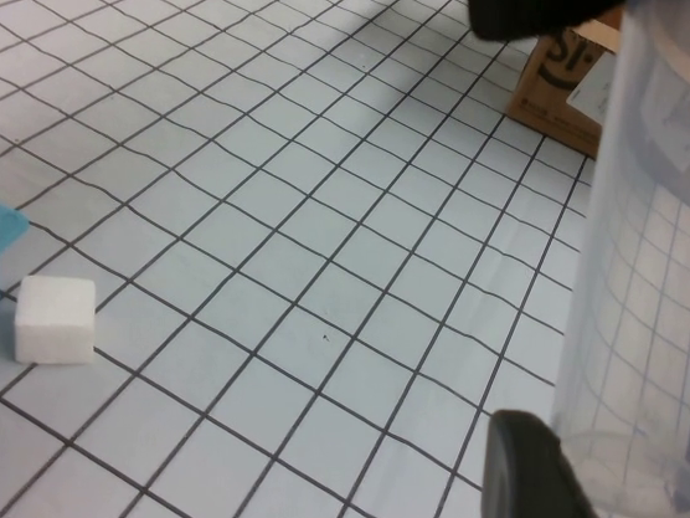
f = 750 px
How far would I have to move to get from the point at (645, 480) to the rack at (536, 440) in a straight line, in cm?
No rack in view, so I can't say.
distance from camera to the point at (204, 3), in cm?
Estimated at 68.4 cm.
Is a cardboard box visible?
Yes.
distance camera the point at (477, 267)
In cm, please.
Roughly 50.4 cm.
